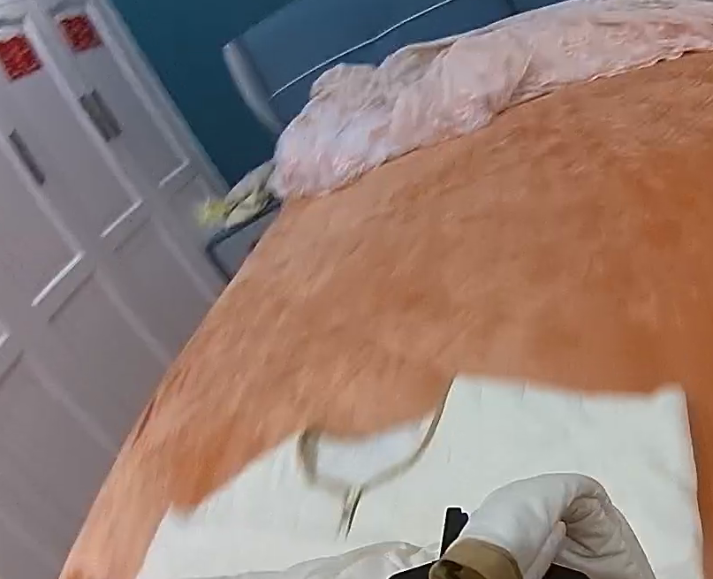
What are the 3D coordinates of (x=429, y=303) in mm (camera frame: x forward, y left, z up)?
(664, -89, -17)

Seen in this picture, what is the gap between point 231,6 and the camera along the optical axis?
1908 mm

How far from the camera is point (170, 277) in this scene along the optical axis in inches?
76.48

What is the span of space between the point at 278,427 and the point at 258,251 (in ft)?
2.730

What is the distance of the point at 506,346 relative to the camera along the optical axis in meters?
0.505

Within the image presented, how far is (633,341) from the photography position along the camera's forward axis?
0.411 meters

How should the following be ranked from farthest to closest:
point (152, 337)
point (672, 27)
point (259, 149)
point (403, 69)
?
point (259, 149) > point (152, 337) > point (403, 69) > point (672, 27)

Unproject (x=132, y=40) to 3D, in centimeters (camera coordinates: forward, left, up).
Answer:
(210.1, 104.0, 111.7)

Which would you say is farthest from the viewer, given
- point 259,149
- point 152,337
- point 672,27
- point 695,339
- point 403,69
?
point 259,149

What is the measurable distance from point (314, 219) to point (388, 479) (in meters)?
0.996

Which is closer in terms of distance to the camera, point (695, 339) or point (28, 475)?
point (695, 339)

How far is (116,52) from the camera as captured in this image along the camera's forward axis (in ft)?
6.641

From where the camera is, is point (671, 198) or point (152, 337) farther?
point (152, 337)

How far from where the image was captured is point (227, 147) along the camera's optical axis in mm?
2258

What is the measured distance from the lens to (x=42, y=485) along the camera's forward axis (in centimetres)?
121.0

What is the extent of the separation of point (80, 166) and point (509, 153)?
4.764ft

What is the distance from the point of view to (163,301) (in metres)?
1.872

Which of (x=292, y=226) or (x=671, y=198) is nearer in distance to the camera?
(x=671, y=198)

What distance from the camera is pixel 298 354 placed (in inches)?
29.91

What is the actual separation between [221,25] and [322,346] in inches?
69.07

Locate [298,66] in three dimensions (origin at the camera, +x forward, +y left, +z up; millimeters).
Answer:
(1843, 241, 796)

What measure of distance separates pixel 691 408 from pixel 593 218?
0.351 metres

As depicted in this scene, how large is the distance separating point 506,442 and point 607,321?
16.3 centimetres
